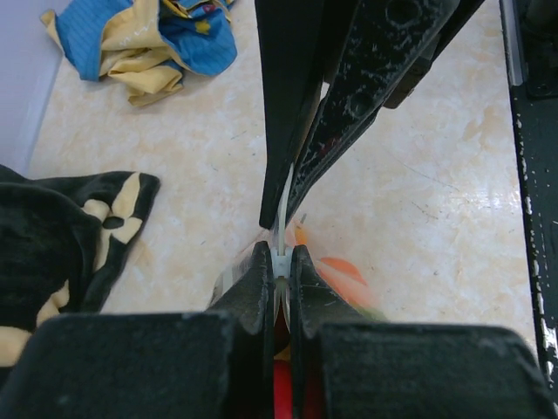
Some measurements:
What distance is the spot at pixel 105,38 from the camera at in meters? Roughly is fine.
Around 0.51 m
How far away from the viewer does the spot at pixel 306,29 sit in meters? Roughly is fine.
Around 0.10 m
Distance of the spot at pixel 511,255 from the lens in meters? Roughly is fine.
Around 0.34 m
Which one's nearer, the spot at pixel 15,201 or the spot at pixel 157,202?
The spot at pixel 15,201
